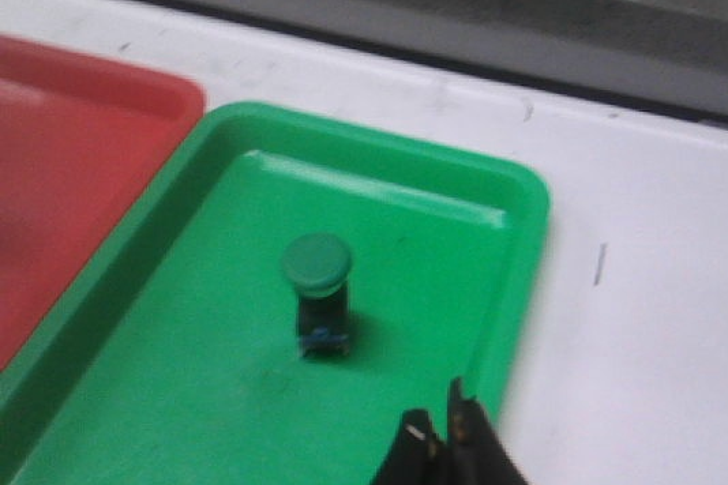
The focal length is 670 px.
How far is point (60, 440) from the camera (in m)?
0.365
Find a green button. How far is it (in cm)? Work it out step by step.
Position in the image: (316, 260)
Edges: (291, 280), (347, 246)
Apparent size = sqrt((347 - 291)**2 + (280 - 246)**2) = 66 px
True size ~ 3.5 cm
Distance = focal length * true size / apparent size = 670 * 3.5 / 66 = 35.5 cm
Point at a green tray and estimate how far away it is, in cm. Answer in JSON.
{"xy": [183, 458], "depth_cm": 36.3}
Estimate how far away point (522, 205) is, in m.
0.467
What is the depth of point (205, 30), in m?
0.601
